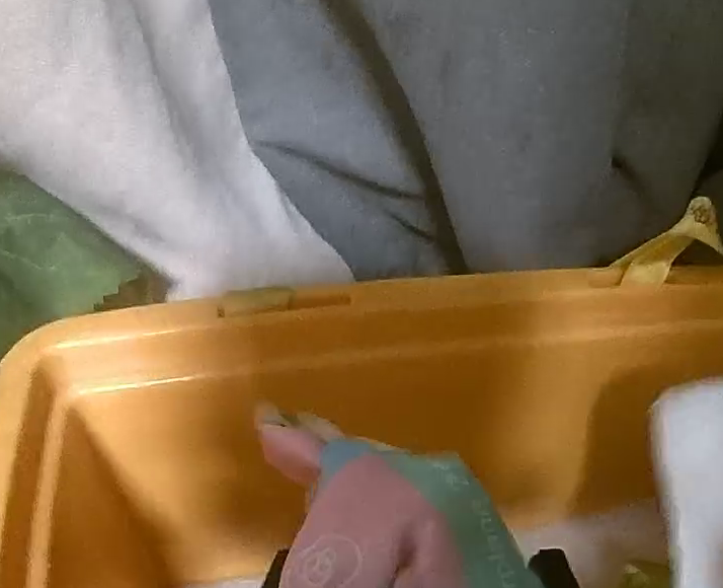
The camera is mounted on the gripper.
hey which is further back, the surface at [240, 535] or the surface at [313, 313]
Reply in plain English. Measured from the camera, the farther of the surface at [240, 535] and the surface at [313, 313] is the surface at [240, 535].
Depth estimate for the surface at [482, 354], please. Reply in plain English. The surface at [482, 354] is at a depth of 193 millimeters.
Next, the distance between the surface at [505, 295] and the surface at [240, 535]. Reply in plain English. The segment joining the surface at [505, 295] and the surface at [240, 535] has a length of 134 millimeters.
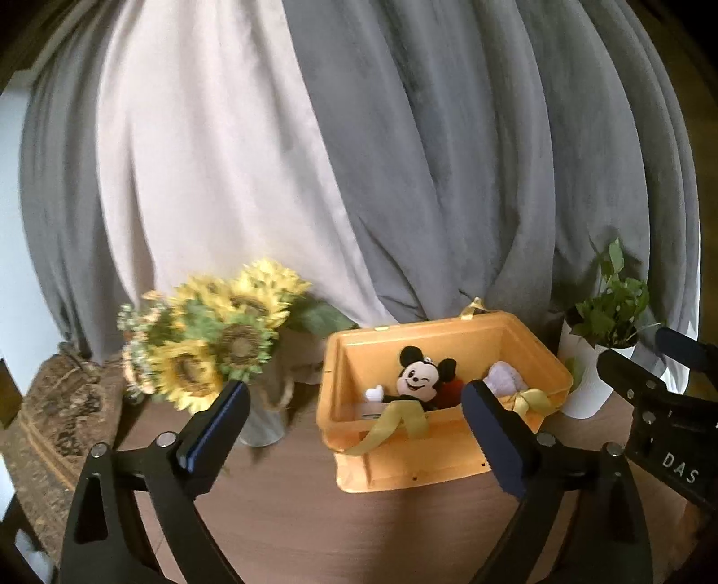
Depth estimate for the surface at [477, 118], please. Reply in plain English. The surface at [477, 118] is at a depth of 311 millimeters.
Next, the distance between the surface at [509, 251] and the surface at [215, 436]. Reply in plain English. The segment joining the surface at [509, 251] and the surface at [215, 436] has a length of 425 millimeters.
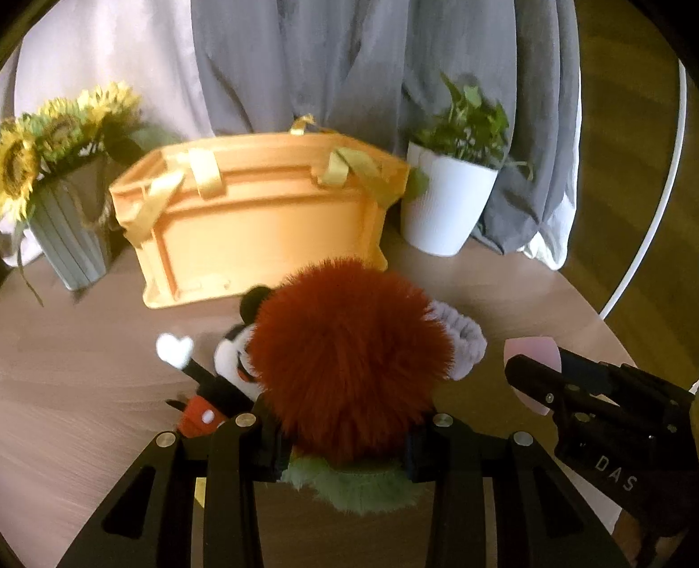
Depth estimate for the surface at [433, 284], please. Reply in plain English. The surface at [433, 284] is at a depth of 346 millimeters.
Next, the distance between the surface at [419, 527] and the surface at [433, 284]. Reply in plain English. The segment joining the surface at [419, 527] and the surface at [433, 284] has a length of 279 millimeters.
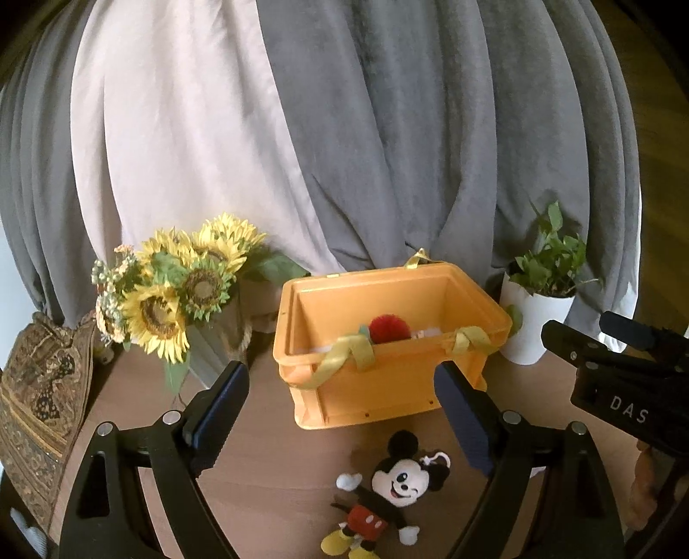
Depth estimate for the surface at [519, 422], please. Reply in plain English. The surface at [519, 422] is at a depth of 63 millimeters.
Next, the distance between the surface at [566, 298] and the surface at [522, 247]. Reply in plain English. The segment joining the surface at [566, 298] and the surface at [522, 247] has a length of 191 millimeters.
